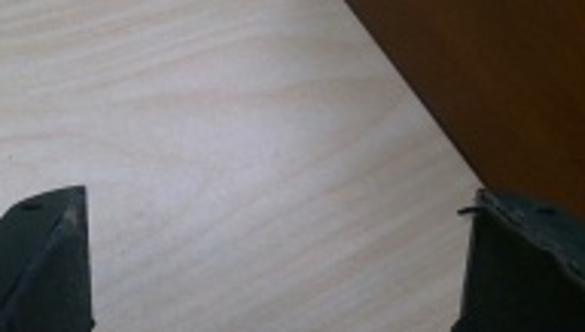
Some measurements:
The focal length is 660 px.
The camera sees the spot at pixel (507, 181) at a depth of 6.1 in.
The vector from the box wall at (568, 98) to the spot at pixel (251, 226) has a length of 2.6 in.
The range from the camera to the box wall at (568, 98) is 5.2 in.
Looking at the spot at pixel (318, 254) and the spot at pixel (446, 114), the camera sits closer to the spot at pixel (318, 254).
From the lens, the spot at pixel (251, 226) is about 5.6 in away.
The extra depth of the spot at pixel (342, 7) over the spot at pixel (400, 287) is 1.7 in.
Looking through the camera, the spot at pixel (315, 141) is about 6.2 in away.
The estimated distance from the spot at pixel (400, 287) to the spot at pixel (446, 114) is 1.8 in.
